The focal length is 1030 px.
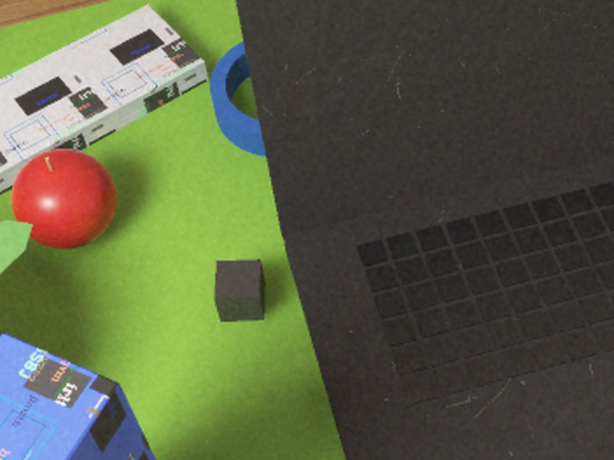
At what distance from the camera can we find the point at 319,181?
2.022ft

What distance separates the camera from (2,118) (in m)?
0.70

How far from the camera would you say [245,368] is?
600 millimetres

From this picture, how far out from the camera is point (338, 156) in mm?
608

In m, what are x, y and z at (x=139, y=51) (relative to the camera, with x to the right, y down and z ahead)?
(-0.118, -0.126, 0.730)

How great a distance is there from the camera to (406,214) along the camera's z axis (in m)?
0.64

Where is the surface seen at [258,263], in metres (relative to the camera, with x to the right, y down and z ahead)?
(-0.029, 0.020, 0.610)

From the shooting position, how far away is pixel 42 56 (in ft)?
2.50

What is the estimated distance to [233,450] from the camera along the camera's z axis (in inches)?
22.46

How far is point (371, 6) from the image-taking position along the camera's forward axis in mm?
550

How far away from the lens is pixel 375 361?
22.91 inches

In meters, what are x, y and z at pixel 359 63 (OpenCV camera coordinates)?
(0.029, -0.092, 0.571)
